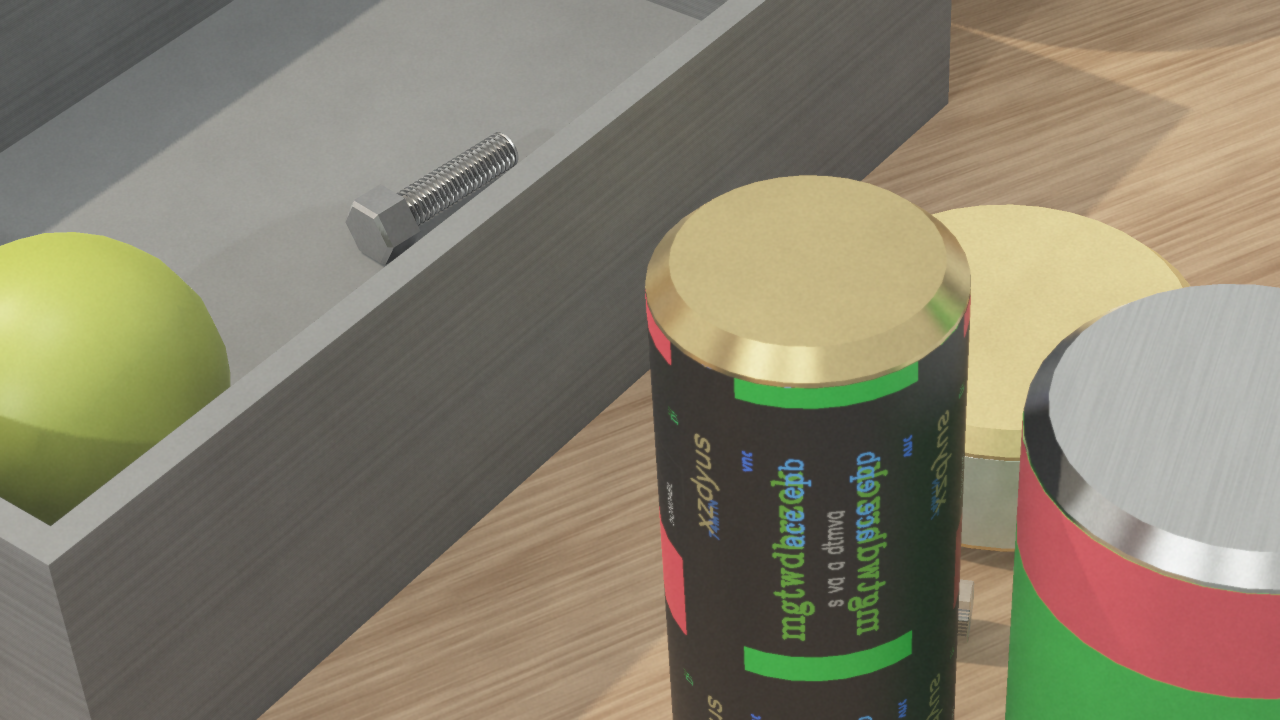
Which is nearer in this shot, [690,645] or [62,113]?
[690,645]

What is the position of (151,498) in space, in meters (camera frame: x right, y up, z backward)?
(-0.090, -0.025, -0.478)

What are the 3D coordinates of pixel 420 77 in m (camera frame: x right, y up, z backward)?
(-0.059, 0.076, -0.703)

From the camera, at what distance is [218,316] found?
629mm

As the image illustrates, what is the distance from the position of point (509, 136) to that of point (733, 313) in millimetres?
276

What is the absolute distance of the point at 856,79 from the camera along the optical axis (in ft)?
2.099

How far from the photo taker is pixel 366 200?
63.5 centimetres

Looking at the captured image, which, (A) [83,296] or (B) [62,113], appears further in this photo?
(B) [62,113]

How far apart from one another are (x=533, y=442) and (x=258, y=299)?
3.66 inches

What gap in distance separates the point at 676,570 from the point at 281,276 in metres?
0.217

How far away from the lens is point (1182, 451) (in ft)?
1.372

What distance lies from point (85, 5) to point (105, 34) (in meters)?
0.012

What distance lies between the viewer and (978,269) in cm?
57.6

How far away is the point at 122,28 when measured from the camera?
2.314 feet

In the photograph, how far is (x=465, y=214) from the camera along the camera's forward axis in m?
0.535

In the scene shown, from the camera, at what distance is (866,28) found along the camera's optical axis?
0.634 m

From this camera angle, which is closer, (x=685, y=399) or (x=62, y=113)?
(x=685, y=399)
